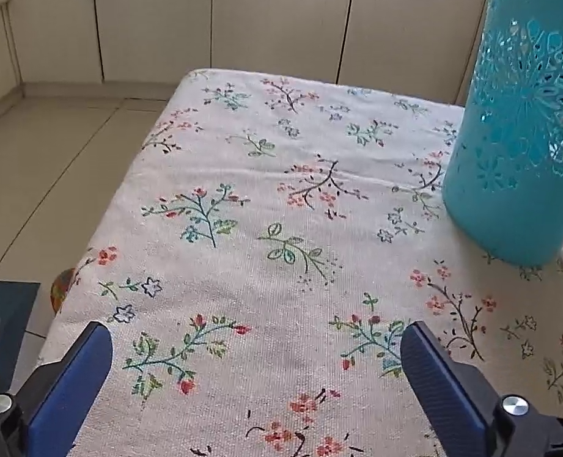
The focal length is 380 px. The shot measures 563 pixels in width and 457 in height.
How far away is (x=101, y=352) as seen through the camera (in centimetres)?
10.2

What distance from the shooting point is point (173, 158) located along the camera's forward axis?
227 millimetres

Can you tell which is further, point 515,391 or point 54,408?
point 515,391

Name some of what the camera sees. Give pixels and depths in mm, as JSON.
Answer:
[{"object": "basket", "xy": [557, 112], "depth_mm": 136}]

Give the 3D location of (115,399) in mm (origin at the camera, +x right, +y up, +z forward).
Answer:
(-62, -66, 123)

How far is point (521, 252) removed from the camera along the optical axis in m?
0.20

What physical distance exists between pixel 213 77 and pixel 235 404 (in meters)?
0.27

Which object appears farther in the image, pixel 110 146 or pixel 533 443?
pixel 110 146

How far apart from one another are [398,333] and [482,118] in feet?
0.41

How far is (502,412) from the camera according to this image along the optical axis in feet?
0.22

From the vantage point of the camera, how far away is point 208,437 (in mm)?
121

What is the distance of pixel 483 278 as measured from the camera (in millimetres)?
193

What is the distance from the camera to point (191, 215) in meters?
0.20

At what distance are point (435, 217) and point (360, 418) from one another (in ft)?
0.46

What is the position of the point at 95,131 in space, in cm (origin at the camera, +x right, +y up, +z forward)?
(-54.6, 28.7, 98.6)

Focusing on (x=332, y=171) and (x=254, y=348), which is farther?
(x=332, y=171)

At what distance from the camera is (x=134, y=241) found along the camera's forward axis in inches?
7.02

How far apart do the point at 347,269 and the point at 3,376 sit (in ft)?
1.97
